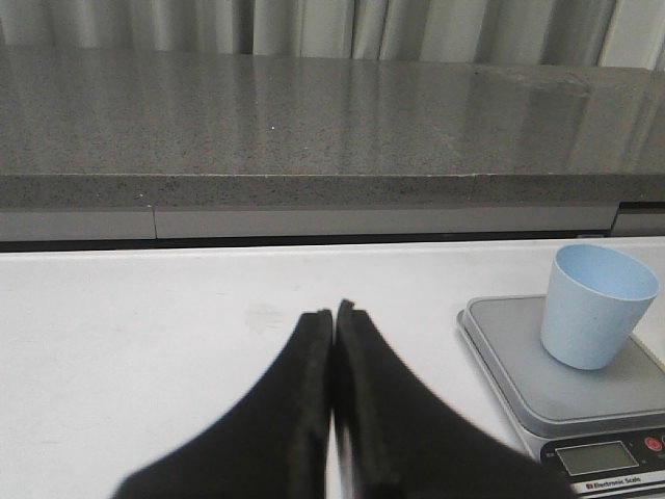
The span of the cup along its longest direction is 0.098 m.
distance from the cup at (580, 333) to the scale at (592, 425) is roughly 0.066 m
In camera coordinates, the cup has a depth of 0.390 m.
